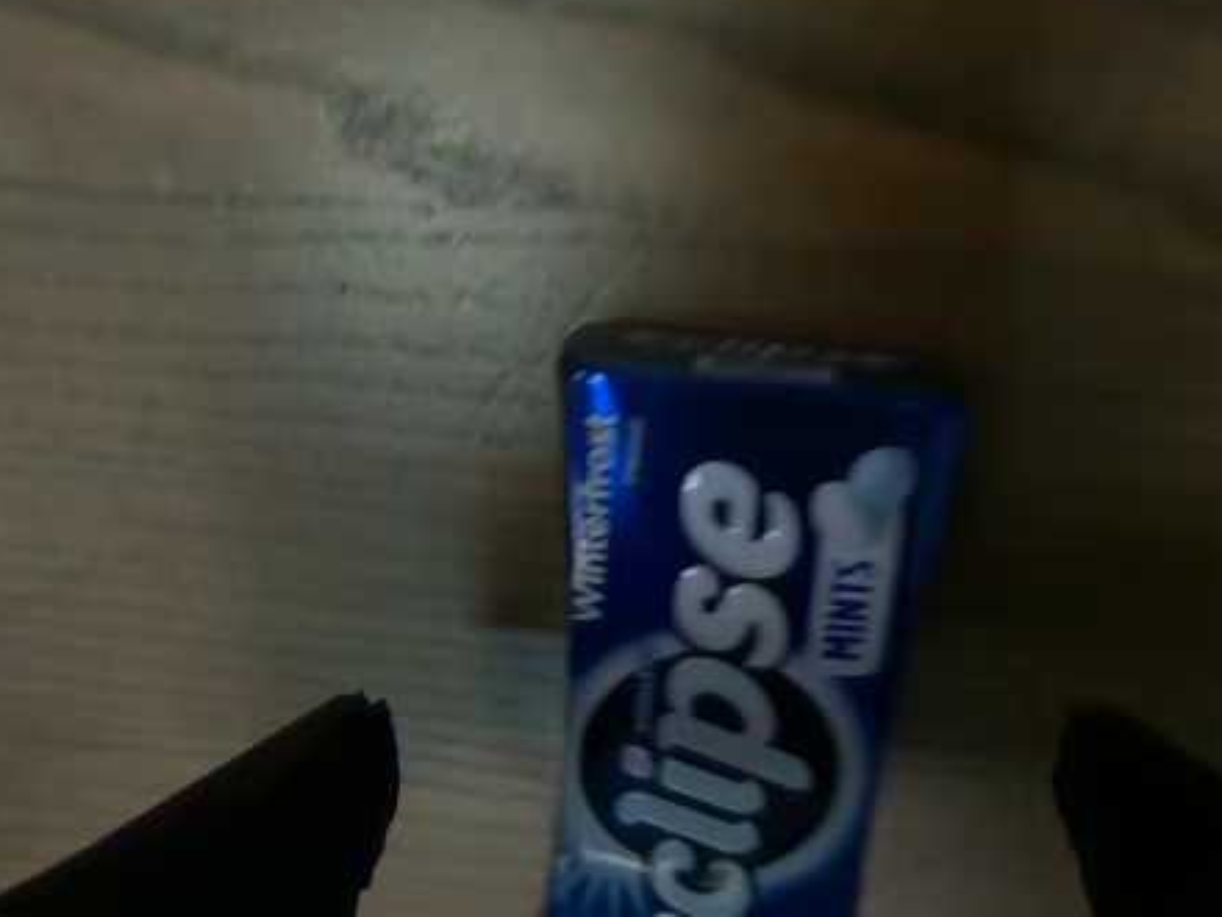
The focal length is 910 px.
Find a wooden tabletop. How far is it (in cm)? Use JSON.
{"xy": [159, 307], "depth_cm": 10.3}
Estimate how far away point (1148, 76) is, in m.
0.094
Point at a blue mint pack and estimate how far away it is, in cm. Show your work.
Position in the image: (756, 609)
Edges: (569, 617), (911, 626)
Span in the image = √((911 - 569)² + (626 - 617)²) = 342 px
Real span ≈ 3.2 cm
Depth = focal length × real span / span in the image = 910 × 3.2 / 342 = 8.5 cm
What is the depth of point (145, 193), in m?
0.100
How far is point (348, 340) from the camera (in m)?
0.103
